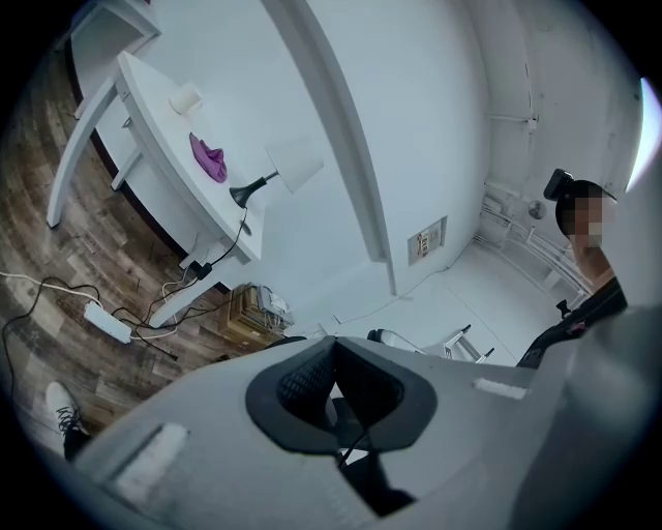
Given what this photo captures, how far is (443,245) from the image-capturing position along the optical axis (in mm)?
1635

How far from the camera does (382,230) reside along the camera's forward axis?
4.067ft

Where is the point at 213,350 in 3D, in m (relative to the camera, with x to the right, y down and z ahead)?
(-0.757, 0.574, 0.776)

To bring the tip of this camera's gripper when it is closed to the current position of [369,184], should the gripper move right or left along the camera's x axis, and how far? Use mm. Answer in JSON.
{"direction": "right", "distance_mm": 250}

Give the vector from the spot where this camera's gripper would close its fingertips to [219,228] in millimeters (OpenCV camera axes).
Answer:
(-334, -147, 282)

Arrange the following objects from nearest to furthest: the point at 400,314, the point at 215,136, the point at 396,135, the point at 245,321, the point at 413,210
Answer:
the point at 215,136
the point at 396,135
the point at 245,321
the point at 413,210
the point at 400,314

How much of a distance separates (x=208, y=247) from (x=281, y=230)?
509 millimetres

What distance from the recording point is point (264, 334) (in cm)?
117.1

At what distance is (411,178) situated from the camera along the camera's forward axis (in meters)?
0.995

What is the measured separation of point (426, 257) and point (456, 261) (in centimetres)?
77.4

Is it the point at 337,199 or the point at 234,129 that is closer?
the point at 234,129

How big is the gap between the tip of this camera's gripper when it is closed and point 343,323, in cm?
190.4

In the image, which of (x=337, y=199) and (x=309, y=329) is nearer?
(x=337, y=199)

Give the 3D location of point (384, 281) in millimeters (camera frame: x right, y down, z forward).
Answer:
(599, 237, 1755)

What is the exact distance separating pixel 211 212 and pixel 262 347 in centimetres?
123.5

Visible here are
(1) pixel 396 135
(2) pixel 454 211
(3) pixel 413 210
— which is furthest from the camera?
(2) pixel 454 211

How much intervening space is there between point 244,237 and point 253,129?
26.52 inches

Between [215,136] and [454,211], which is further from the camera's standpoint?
[454,211]

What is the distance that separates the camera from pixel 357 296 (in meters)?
1.743

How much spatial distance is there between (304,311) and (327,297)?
0.270m

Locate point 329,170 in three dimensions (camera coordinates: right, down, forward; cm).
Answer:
(-1.9, -57.4, 91.6)

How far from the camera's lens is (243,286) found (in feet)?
3.712

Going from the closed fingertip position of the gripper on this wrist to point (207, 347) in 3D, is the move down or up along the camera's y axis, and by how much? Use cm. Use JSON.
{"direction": "down", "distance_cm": 48.6}

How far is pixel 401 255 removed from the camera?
4.668ft

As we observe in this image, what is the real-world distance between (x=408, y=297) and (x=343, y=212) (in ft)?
4.598

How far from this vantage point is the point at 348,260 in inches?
55.23

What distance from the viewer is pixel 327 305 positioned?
5.335ft
